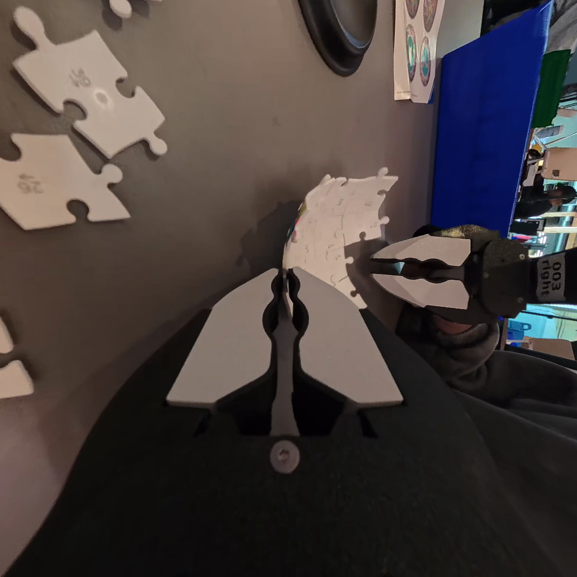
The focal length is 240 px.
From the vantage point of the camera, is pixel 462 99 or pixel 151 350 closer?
pixel 151 350

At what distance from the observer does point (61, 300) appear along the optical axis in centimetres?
8.0

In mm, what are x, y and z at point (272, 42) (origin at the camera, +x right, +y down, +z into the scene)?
(-8, -128, 126)

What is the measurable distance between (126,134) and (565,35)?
2216mm

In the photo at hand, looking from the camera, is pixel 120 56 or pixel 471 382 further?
pixel 471 382

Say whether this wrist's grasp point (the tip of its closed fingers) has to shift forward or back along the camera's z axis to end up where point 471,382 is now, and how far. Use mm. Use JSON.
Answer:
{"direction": "forward", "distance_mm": 170}

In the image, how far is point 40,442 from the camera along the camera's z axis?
8.1 centimetres

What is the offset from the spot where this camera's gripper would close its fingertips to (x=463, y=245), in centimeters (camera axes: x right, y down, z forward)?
(16.2, -3.0, 7.9)

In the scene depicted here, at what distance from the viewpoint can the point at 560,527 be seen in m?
0.187

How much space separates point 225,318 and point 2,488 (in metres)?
0.085

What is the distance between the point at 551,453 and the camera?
21.7 cm

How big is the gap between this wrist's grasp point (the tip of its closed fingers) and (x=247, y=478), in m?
0.108

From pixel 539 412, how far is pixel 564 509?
0.097 meters

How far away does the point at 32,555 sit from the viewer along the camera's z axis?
1.59 inches

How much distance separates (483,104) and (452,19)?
0.147m

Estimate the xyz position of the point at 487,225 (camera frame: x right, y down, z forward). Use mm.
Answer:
(293, -93, 356)

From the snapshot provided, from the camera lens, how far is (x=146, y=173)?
93 mm

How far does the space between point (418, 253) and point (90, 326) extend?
0.233m

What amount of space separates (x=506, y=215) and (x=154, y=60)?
1.416ft

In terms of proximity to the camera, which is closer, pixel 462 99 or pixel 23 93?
pixel 23 93

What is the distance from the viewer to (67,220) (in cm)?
7.6

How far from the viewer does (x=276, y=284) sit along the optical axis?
0.114m

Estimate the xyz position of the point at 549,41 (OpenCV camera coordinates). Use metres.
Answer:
(1.328, -1.257, 1.233)

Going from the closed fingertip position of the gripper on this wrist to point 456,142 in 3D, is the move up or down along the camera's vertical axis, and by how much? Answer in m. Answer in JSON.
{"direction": "up", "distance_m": 0.203}

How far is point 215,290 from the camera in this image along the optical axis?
122 millimetres

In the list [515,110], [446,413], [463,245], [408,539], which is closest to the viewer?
[408,539]

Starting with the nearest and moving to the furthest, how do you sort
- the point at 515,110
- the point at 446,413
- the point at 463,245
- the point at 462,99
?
the point at 446,413 < the point at 463,245 < the point at 515,110 < the point at 462,99
